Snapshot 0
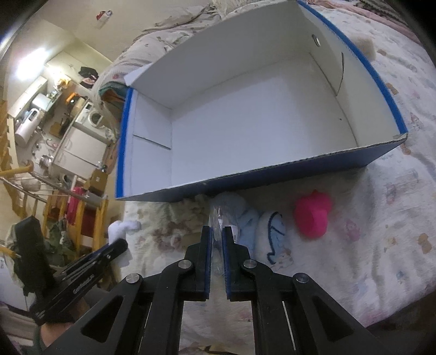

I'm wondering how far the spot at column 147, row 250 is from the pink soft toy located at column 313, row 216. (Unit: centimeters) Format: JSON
{"result_cm": 29.5}
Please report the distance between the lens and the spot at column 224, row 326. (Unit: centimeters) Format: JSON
{"result_cm": 17.1}
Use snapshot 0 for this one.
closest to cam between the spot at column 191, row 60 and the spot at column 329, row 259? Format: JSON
{"result": "spot at column 329, row 259"}
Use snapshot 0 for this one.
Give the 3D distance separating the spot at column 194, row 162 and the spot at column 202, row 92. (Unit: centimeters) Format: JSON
{"result_cm": 15.3}
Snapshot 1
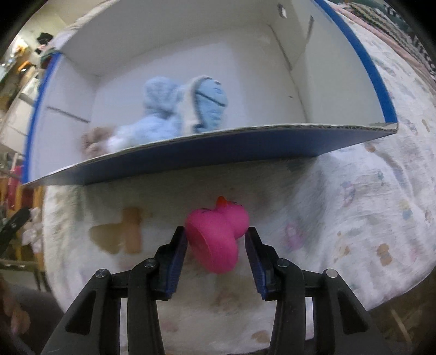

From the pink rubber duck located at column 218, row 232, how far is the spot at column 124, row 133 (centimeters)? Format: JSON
{"result_cm": 15.9}
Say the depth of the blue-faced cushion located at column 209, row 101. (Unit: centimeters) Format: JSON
{"result_cm": 11.9}
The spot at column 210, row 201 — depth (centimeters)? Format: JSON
{"result_cm": 15.8}
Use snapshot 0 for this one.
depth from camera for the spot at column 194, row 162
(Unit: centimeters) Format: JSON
{"result_cm": 29.6}
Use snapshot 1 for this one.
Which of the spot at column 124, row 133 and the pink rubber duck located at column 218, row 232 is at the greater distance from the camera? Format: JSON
{"result": "spot at column 124, row 133"}
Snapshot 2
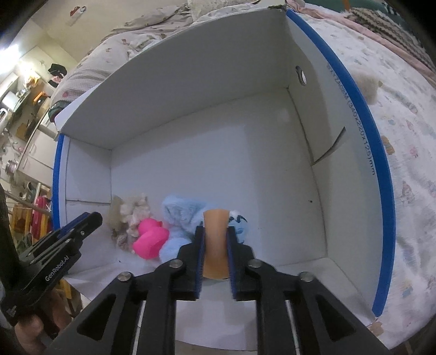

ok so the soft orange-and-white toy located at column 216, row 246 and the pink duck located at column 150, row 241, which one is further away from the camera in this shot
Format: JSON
{"result": "pink duck"}
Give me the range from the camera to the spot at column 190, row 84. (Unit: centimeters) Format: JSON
{"result_cm": 16.5}
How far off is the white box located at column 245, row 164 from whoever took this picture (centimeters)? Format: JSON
{"result_cm": 19.0}
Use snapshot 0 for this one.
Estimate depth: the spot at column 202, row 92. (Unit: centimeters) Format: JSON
{"result_cm": 30.9}
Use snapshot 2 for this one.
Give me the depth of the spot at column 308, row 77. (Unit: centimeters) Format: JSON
{"result_cm": 10.8}
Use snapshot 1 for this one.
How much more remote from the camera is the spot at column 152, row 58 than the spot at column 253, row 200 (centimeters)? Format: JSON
{"result_cm": 3.2}
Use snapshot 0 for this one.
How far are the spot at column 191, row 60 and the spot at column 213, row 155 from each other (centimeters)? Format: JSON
{"result_cm": 17.5}
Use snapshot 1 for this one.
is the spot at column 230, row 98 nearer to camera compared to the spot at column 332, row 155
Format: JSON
{"result": false}
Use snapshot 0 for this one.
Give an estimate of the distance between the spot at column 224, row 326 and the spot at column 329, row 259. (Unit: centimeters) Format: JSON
{"result_cm": 16.0}
